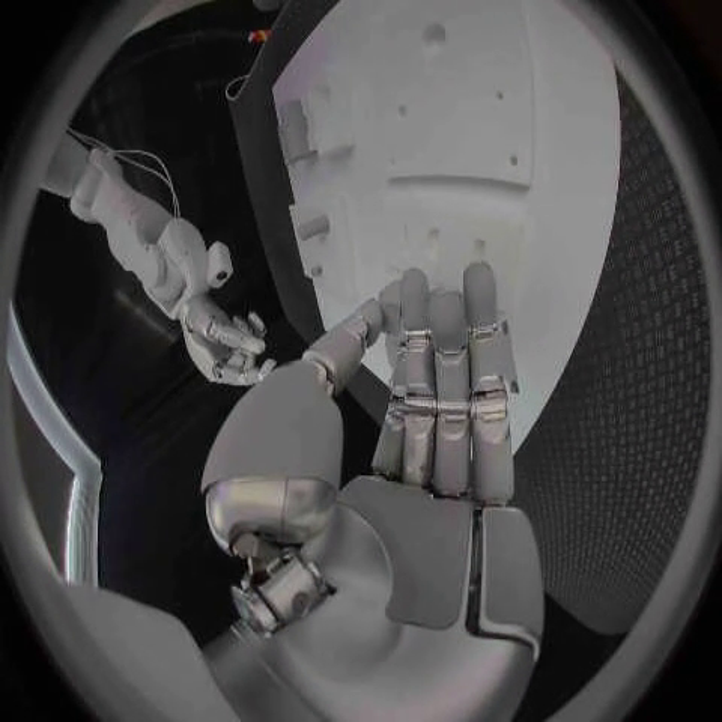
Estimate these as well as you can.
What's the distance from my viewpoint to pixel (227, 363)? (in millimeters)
That's 254 mm.

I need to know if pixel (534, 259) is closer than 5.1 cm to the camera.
Nope

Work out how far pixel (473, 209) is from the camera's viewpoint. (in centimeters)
Estimated at 10.8 cm.

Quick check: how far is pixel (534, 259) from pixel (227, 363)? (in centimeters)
34.2 cm or so.

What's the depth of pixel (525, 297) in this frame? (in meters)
It's roughly 0.109 m from the lens.

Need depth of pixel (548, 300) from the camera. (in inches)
Looks like 3.8 in.

